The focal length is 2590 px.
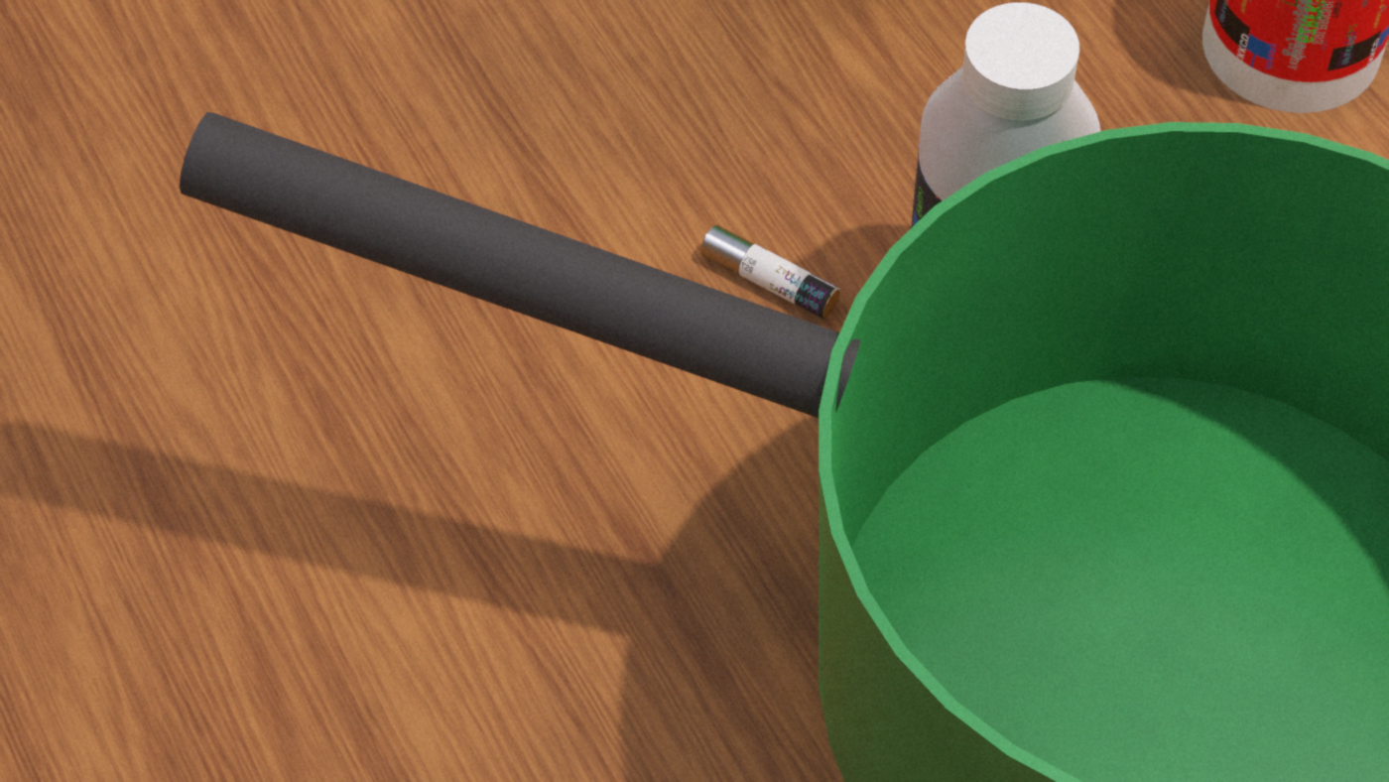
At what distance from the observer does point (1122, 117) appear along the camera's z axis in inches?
32.41

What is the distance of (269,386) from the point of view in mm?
772

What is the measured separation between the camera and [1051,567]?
0.730m

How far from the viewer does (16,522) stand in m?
0.747

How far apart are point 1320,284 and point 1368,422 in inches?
2.09

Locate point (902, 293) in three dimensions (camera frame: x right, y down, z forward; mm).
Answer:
(54, -25, 669)

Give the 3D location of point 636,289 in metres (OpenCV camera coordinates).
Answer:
(-0.014, -0.025, 0.637)

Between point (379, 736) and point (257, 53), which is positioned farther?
point (257, 53)

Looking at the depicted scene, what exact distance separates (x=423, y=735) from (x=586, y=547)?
0.073m

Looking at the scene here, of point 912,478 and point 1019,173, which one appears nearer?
point 1019,173

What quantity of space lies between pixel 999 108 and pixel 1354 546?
164 millimetres

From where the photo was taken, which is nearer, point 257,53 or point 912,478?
point 912,478

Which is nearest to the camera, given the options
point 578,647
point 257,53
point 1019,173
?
point 1019,173

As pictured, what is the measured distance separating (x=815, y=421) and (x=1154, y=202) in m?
0.125

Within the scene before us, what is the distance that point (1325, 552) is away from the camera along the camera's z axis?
0.731 m

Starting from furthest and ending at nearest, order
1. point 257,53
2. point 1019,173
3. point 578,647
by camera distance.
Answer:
1. point 257,53
2. point 578,647
3. point 1019,173

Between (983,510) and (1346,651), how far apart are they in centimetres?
10.7

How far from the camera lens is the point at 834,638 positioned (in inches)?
25.47

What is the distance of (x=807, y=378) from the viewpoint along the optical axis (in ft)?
2.087

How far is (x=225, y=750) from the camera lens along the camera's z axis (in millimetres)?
707

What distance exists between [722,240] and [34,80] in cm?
23.4

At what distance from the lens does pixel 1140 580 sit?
72.7 cm

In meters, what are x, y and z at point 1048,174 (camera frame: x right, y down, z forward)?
(0.092, -0.057, 0.676)
